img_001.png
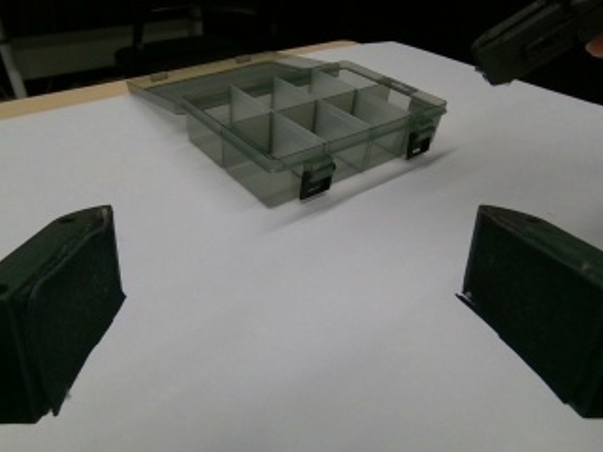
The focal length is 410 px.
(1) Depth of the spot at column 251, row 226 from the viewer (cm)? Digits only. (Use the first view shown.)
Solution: 27.7
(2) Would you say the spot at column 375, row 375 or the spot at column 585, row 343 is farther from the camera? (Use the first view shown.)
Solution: spot at column 375, row 375
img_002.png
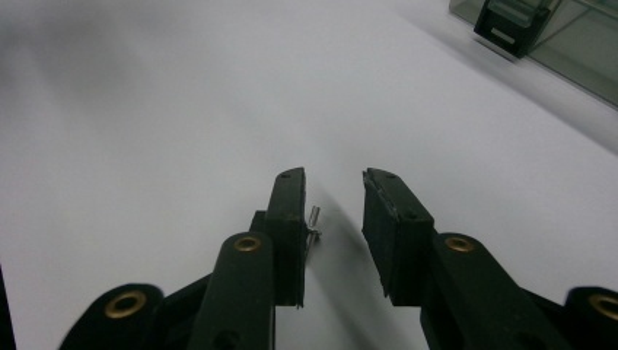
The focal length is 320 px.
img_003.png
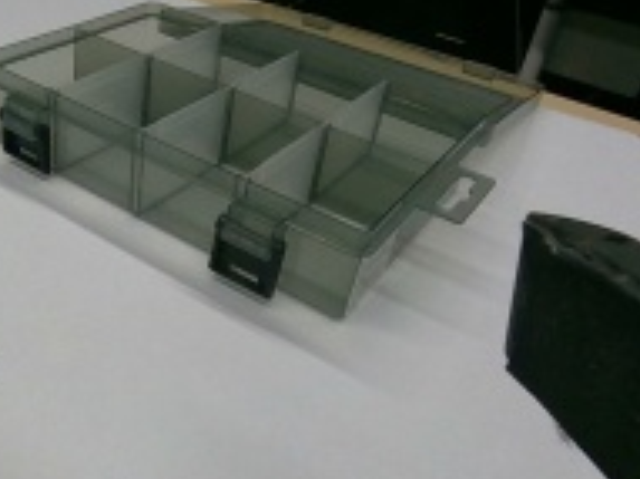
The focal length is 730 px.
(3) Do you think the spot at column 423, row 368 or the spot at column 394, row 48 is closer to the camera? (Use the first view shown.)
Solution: spot at column 423, row 368
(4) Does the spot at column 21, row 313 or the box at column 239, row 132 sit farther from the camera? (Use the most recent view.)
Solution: box at column 239, row 132
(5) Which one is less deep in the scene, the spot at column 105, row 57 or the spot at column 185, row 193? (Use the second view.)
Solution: spot at column 185, row 193
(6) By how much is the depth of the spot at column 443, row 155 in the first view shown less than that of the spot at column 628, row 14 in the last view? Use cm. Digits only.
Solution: 136.5
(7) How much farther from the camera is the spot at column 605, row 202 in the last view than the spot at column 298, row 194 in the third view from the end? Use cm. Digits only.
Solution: 8.5
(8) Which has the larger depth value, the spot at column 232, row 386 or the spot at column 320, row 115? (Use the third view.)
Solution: spot at column 320, row 115
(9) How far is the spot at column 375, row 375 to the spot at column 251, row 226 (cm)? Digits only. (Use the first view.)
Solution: 12.6
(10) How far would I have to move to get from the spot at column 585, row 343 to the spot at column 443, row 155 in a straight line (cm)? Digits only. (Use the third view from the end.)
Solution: 33.0
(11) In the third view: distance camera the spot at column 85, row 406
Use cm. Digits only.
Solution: 21.4
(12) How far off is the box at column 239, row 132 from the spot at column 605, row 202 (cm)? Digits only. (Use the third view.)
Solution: 18.7
